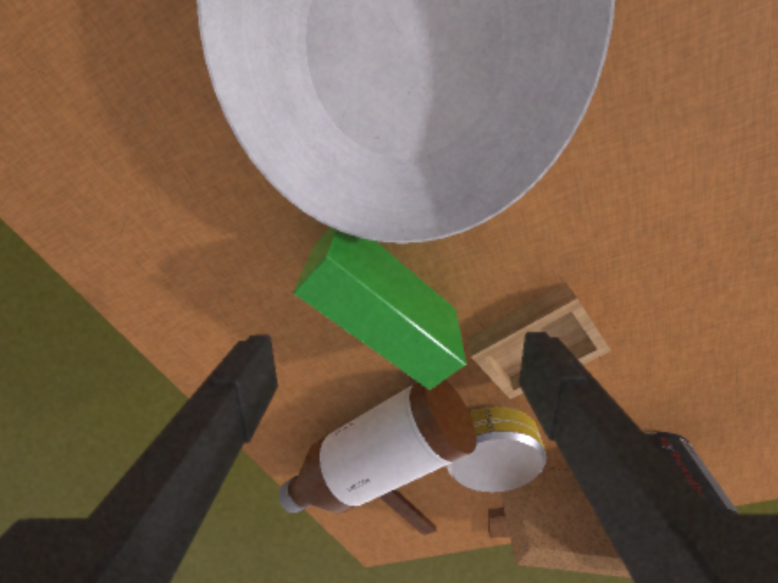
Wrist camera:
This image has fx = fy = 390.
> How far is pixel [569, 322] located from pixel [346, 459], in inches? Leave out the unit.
7.7
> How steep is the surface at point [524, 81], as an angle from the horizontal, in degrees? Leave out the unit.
34
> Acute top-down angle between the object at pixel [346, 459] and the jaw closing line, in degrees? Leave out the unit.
40
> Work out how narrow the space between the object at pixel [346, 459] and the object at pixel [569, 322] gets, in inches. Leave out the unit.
1.5
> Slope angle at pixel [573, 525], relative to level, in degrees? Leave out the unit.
90
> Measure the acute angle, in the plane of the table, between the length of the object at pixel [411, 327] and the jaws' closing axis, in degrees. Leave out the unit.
44
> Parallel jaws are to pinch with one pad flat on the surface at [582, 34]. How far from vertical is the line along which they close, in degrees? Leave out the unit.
56
